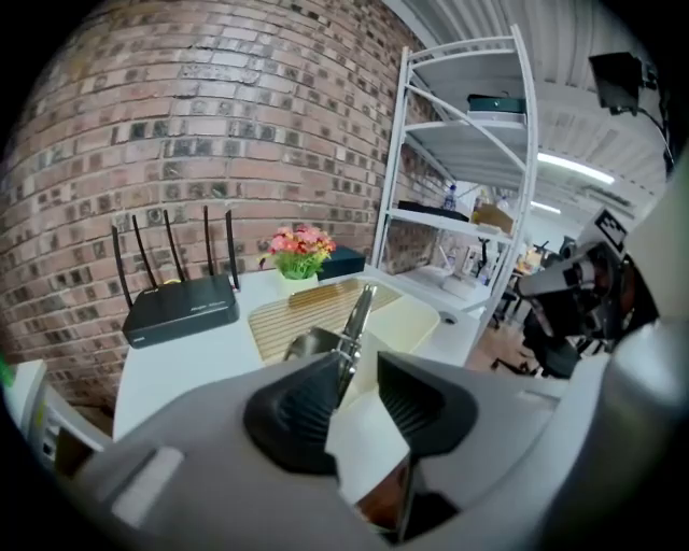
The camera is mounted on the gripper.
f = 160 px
larger camera distance the spot at 356,420 or the spot at 201,323: The spot at 201,323.
the container seen at 415,322 z distance from camera: 18.8 centimeters.
estimated depth of the spot at 213,266: 41.1 centimeters.
point-to-point distance the container seen at 415,322–the spot at 356,420: 15.0 centimeters.
